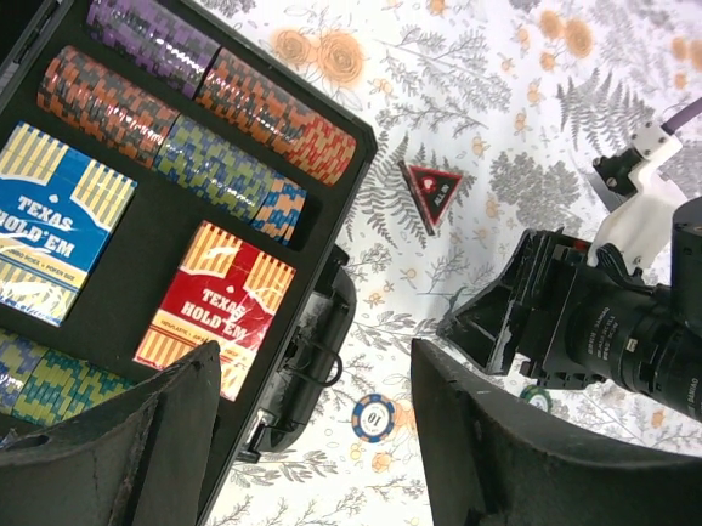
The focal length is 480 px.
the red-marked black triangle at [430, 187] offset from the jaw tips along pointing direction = 25.6 cm
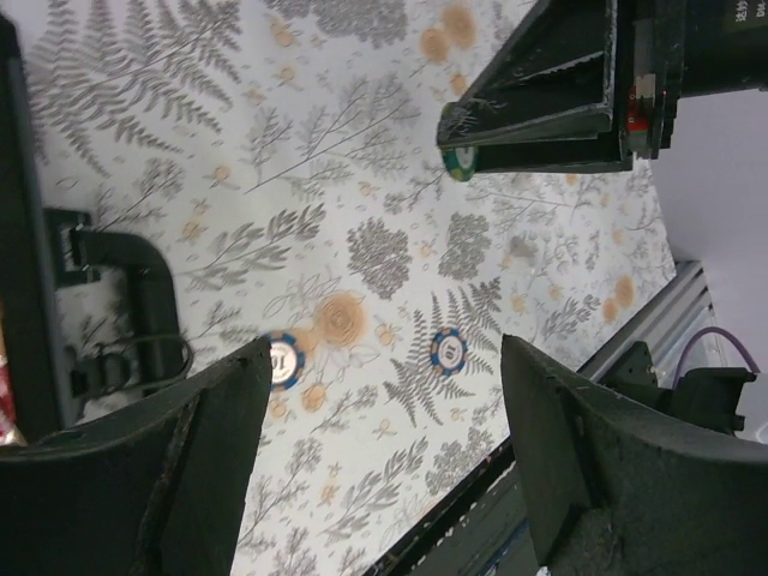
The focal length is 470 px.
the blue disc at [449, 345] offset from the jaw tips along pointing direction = 14.1 cm
